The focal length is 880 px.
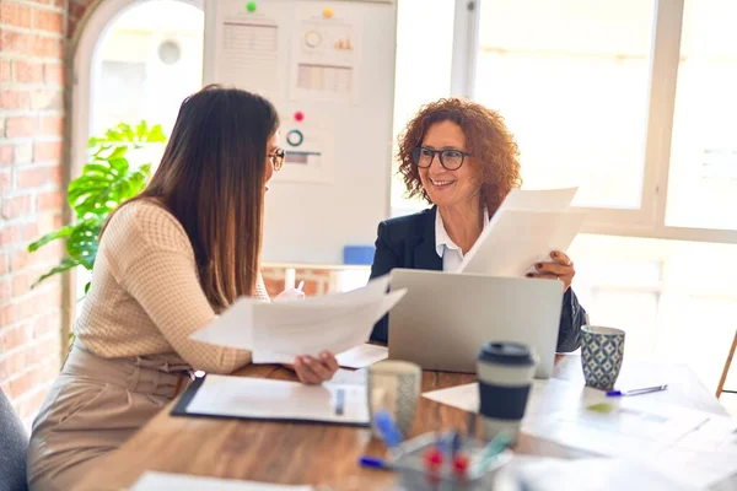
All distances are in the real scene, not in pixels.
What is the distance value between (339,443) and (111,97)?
9.53 ft

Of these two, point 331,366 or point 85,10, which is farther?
point 85,10

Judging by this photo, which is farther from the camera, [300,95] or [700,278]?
[700,278]

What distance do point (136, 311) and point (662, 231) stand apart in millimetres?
2112

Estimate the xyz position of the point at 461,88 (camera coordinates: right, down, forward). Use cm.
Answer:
(34, -58, 325)

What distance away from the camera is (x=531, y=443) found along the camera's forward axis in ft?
4.11

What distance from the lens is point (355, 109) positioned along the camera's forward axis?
306cm

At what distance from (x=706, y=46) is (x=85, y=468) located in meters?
2.57

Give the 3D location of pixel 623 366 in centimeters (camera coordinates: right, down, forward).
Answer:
(52, 25, 182)

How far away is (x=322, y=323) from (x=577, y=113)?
2.09 meters

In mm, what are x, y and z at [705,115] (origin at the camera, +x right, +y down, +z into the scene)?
(1209, -465, 3172)

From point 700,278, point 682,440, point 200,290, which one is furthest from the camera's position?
point 700,278

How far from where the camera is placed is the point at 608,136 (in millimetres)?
3248

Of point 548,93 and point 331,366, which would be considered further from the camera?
point 548,93

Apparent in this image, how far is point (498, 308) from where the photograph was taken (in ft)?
5.17

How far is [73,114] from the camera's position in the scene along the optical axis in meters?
3.29

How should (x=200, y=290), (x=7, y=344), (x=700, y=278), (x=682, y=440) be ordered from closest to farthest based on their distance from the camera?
(x=682, y=440), (x=200, y=290), (x=7, y=344), (x=700, y=278)

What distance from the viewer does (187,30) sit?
3719 millimetres

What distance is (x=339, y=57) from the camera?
10.0ft

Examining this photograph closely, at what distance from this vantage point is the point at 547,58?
3.23 metres

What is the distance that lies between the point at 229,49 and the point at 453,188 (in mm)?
1190

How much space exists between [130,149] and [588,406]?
2.12 meters

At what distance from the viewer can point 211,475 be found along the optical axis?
3.56 feet
